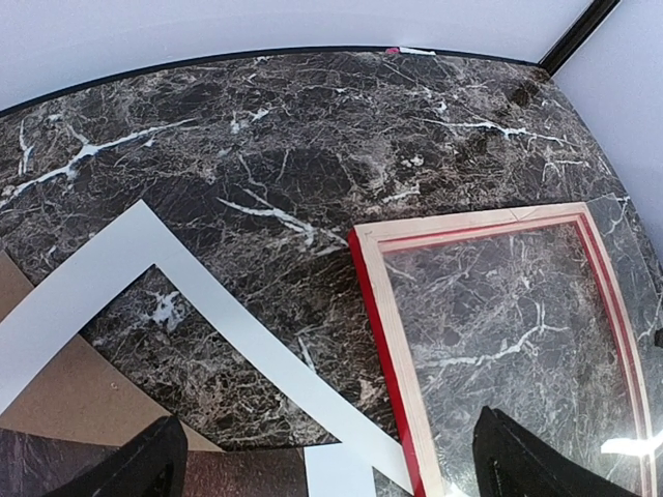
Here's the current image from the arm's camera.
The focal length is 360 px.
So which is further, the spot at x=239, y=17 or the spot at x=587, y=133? The spot at x=587, y=133.
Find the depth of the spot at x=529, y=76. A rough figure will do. 50 centimetres.
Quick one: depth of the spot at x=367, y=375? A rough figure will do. 24 centimetres.
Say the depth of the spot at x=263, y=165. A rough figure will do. 29 centimetres.
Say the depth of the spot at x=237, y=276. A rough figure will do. 25 centimetres.
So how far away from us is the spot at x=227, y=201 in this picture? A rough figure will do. 27 centimetres.
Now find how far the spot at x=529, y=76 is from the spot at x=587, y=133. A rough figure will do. 15 centimetres.
